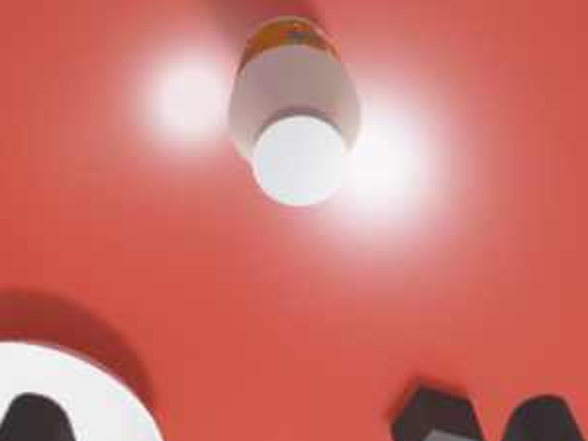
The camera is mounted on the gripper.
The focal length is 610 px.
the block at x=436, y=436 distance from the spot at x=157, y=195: 25.3 cm.
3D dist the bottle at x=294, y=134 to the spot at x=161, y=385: 30.9 cm.
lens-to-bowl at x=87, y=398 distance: 43.8 cm.
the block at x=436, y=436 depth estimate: 40.4 cm.
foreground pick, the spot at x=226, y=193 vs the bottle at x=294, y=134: The bottle at x=294, y=134.
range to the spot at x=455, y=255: 39.5 cm.
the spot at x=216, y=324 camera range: 41.4 cm.
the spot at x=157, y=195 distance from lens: 36.9 cm.
